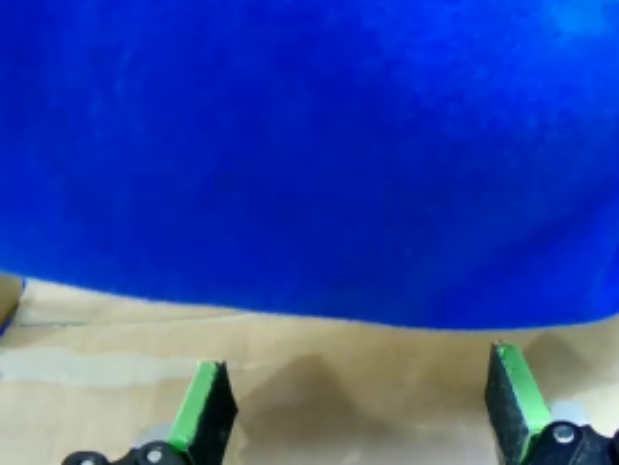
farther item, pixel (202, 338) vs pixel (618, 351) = Pixel (202, 338)
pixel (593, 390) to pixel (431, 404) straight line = 5.6cm
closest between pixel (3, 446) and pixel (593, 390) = Pixel (593, 390)
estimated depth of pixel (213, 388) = 12.7cm
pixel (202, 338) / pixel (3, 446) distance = 10.6cm
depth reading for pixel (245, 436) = 15.7cm
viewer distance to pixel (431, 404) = 15.5cm
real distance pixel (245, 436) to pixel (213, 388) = 4.2cm
